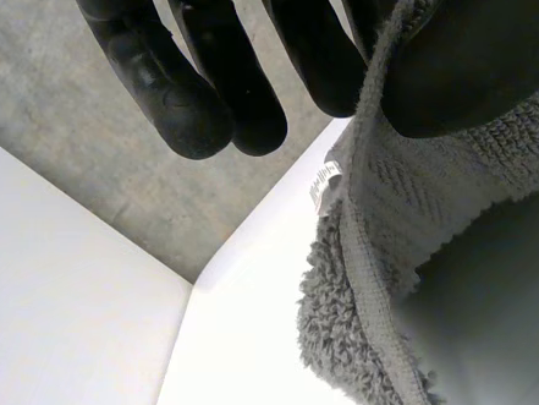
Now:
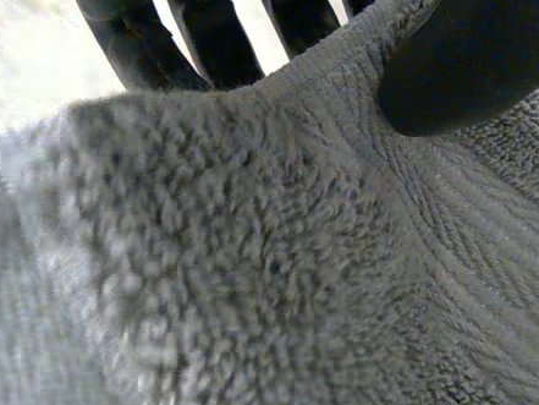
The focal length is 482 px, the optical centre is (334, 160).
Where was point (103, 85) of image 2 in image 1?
out of view
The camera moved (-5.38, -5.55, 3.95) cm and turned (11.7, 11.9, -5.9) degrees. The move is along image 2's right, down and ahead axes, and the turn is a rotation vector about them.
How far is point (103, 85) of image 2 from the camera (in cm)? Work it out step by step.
Match in image 1: out of view, so can't triangulate
Depth ≈ 53.5 cm
